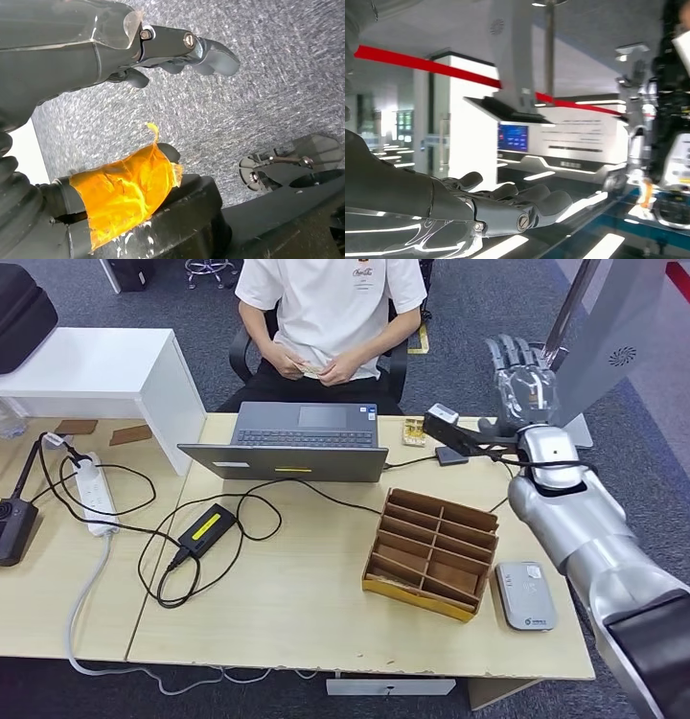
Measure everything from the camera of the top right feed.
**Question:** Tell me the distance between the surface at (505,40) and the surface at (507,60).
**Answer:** About 0.4 feet.

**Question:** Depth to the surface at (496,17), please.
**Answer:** It's roughly 4.2 feet from the lens.

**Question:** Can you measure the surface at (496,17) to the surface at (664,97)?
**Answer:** Around 4.0 feet, point to point.

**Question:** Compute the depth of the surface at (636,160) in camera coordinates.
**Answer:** Roughly 5.2 feet from the viewpoint.

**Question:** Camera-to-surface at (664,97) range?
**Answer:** I'd estimate 5.3 feet.

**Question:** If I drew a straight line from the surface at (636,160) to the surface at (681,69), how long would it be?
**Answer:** Roughly 2.2 feet.

